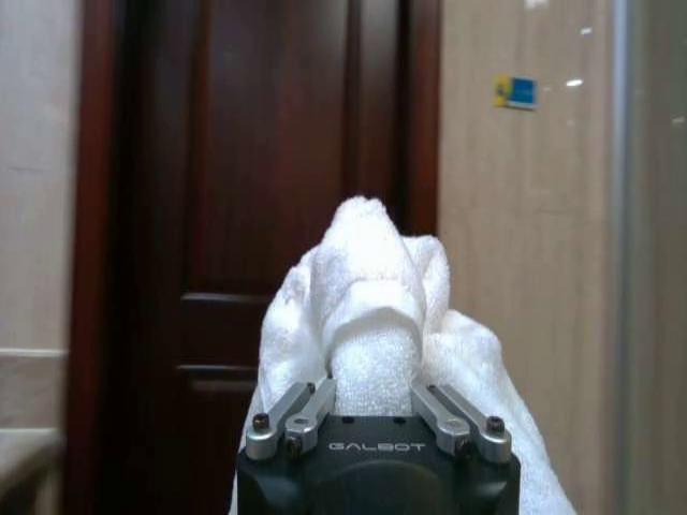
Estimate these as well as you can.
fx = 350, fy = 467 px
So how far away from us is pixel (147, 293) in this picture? 87.3 cm.
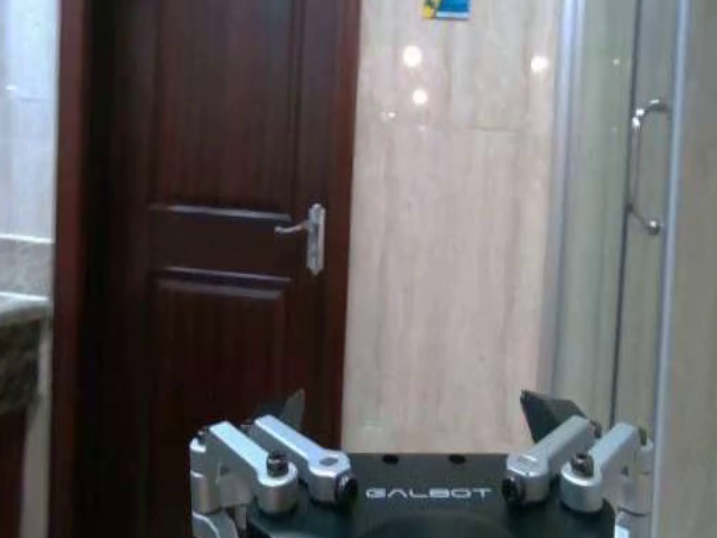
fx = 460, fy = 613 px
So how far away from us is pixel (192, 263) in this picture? 136.6 cm.
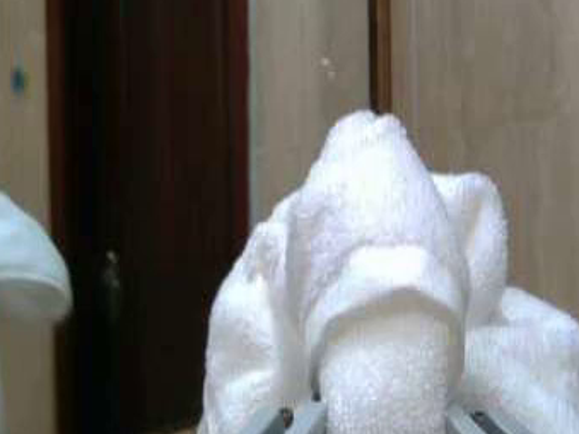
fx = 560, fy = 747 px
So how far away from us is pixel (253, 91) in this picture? 110.3 cm.
